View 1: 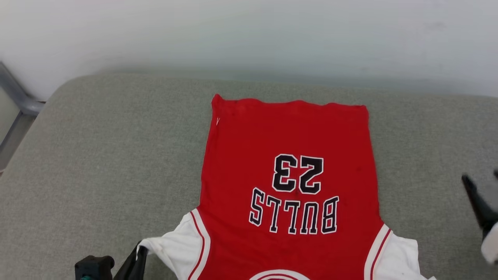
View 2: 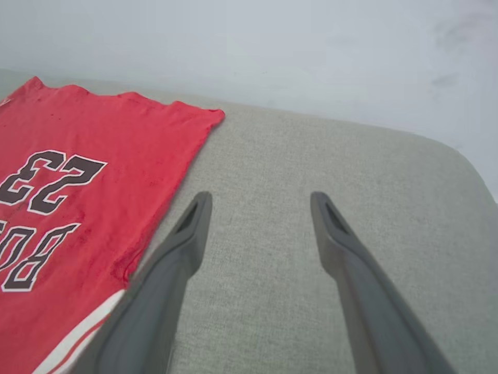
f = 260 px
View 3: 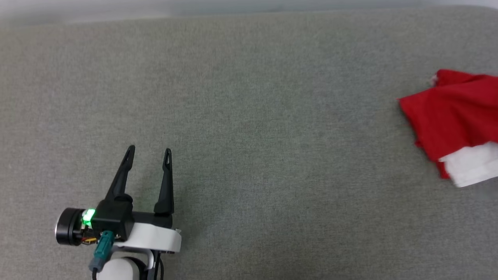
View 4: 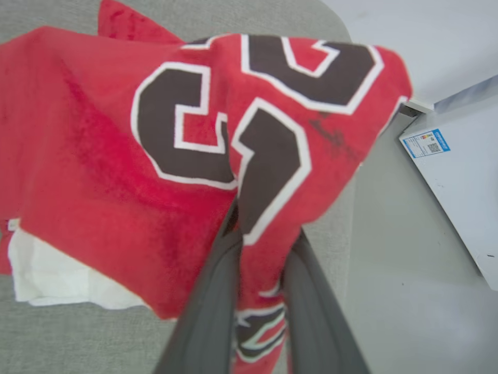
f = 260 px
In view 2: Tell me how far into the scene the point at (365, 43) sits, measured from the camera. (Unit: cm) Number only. 47.4
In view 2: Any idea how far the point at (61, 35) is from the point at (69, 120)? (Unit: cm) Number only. 42.5
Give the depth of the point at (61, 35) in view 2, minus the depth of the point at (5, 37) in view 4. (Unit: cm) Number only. 44.9
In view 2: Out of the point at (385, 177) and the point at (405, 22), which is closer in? point at (385, 177)
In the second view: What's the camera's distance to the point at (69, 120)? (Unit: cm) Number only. 36.0
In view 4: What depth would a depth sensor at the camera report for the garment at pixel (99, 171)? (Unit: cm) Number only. 11.5
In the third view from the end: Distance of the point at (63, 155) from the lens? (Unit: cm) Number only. 30.8
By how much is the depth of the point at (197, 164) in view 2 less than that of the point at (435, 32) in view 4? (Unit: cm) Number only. 18.2
